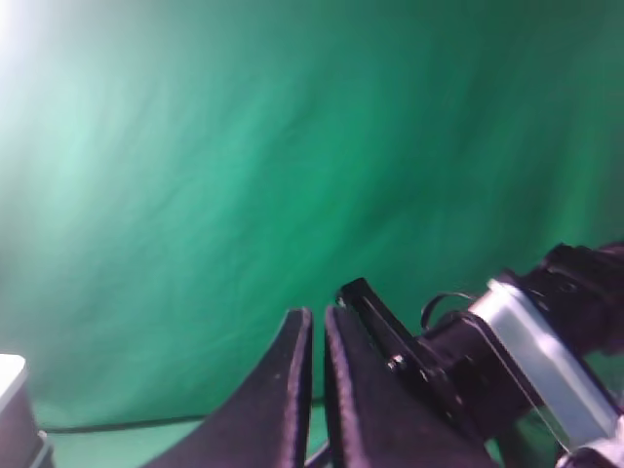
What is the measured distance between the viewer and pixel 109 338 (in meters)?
0.69

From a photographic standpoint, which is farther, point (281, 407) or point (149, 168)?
point (149, 168)

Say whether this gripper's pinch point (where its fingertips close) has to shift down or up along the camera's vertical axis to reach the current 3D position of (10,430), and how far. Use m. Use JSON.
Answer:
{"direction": "down", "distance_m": 0.165}

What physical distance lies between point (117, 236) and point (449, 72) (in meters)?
0.45

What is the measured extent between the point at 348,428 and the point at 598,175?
624mm

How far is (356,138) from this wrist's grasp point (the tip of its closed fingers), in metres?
0.46

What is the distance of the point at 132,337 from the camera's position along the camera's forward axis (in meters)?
0.69

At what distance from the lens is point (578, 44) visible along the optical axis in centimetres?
51.6

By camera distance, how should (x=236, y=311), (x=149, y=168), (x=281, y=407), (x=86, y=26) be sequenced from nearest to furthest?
(x=281, y=407) → (x=86, y=26) → (x=149, y=168) → (x=236, y=311)

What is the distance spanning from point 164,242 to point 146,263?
42 mm

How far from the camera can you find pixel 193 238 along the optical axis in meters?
0.61

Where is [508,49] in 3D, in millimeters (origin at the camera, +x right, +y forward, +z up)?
(210, 518, 181)

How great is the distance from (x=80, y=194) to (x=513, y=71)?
0.52 meters

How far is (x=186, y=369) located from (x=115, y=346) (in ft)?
0.35

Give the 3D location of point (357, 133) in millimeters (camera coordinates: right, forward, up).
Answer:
(52, 557, 99)

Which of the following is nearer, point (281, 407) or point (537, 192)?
point (281, 407)

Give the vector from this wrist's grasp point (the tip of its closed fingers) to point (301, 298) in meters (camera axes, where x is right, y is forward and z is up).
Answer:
(-0.017, 0.542, -0.080)

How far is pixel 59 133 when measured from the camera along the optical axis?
0.55 meters

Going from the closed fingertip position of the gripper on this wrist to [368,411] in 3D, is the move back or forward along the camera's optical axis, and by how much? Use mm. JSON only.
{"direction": "back", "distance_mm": 47}

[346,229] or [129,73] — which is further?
[346,229]

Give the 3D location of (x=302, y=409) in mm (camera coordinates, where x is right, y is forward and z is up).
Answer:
(-2, 75, -30)

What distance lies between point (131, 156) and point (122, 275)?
0.562ft

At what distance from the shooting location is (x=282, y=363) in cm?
8.8

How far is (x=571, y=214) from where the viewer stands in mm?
611

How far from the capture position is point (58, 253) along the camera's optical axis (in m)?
0.62

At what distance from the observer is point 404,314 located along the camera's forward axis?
2.224ft

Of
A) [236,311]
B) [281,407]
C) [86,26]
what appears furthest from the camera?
[236,311]
